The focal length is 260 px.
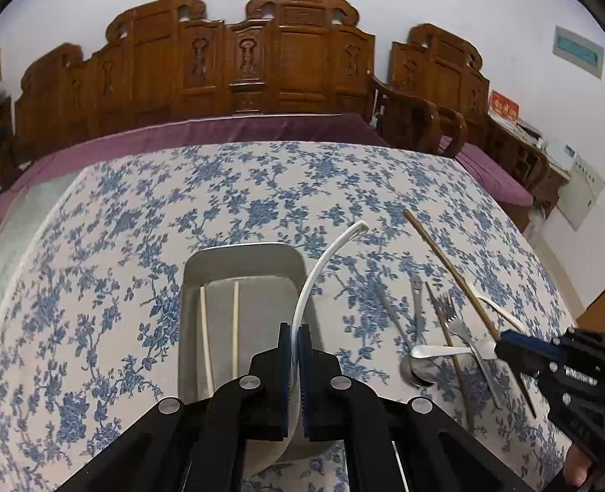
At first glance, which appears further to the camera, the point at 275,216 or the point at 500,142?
the point at 500,142

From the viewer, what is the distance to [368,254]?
35.5 cm

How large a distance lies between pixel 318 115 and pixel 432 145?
0.579m

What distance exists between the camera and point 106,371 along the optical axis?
0.646 ft

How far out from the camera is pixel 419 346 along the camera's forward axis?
25.3cm

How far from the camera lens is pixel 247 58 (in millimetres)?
936

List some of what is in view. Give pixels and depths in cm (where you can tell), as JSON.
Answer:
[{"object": "tray", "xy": [245, 254], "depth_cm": 27.7}, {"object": "slippery white ladle", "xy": [321, 267]}]

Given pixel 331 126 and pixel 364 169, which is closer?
pixel 364 169

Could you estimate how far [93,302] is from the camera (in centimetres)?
25.1

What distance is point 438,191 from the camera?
51.6cm

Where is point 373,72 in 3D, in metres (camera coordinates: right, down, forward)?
(0.351, -0.867, 1.042)

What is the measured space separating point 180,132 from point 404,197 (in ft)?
2.905

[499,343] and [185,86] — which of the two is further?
[185,86]

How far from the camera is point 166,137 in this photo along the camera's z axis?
2.826 feet

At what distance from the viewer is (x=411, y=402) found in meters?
0.064

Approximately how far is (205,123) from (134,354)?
0.995m

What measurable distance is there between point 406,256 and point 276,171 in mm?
287

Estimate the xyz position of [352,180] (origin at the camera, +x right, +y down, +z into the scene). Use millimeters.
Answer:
(97, -127, 490)
